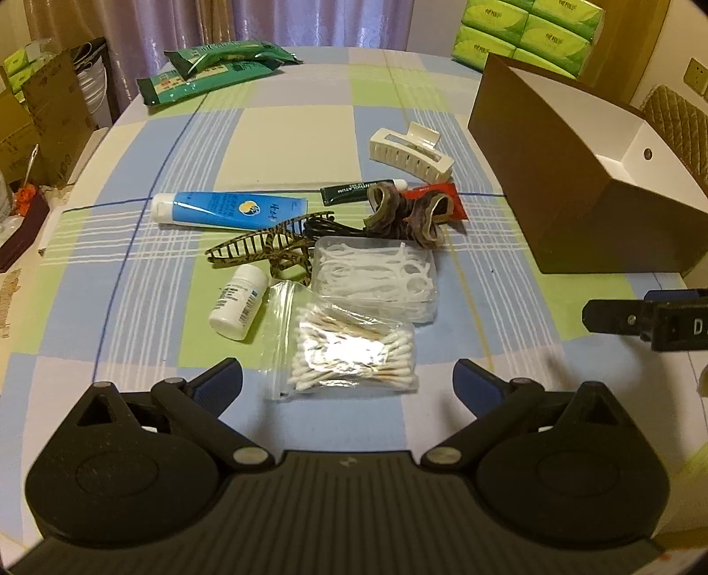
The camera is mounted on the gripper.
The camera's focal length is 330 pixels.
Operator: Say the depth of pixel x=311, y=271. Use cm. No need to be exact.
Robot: 22
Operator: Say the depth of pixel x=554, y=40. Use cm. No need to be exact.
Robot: 39
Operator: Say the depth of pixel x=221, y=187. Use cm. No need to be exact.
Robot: 30
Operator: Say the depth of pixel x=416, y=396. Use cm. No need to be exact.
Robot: 20
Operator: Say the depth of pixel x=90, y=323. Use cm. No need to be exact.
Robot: 21
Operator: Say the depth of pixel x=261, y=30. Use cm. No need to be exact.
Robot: 109
